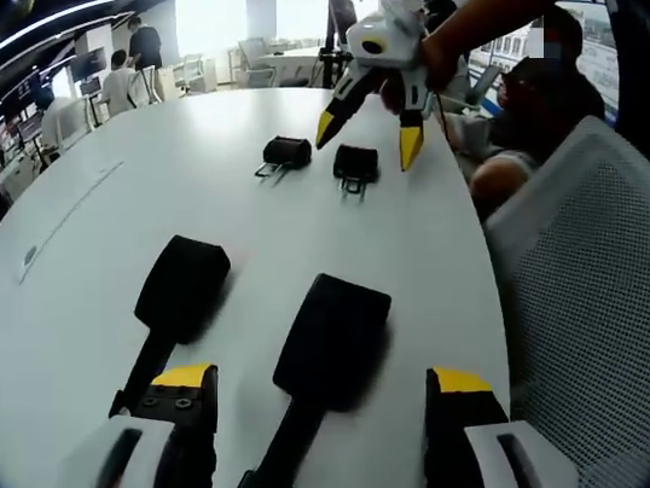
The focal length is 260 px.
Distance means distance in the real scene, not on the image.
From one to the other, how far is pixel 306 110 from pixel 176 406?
0.509 meters

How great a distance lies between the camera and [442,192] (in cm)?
27.5

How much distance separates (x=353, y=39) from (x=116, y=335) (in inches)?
14.14

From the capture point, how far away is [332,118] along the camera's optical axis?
0.281 metres

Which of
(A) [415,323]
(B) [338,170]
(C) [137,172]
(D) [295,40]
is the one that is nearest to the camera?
(A) [415,323]

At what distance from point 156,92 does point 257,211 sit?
10.934 ft

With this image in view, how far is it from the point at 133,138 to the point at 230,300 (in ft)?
1.748

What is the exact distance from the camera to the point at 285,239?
21.6 centimetres

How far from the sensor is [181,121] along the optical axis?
1.510 feet

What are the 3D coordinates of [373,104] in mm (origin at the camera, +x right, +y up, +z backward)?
(112, 316, -511)

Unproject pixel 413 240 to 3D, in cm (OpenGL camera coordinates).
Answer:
(7.9, 0.3, -21.9)

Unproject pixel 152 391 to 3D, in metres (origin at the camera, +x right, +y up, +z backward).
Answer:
(-0.065, -0.056, -0.069)

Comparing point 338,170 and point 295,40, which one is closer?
point 338,170

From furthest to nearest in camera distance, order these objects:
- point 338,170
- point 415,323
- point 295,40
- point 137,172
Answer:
point 295,40 > point 137,172 > point 338,170 > point 415,323

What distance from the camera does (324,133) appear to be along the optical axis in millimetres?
290

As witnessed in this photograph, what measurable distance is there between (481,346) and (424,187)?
0.621 ft

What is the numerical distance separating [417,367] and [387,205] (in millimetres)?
160

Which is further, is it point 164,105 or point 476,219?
point 164,105

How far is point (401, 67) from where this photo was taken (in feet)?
0.765

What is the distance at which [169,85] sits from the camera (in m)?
2.783

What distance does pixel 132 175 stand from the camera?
0.305m

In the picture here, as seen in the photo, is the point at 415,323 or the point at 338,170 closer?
the point at 415,323

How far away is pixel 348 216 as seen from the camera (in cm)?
23.8
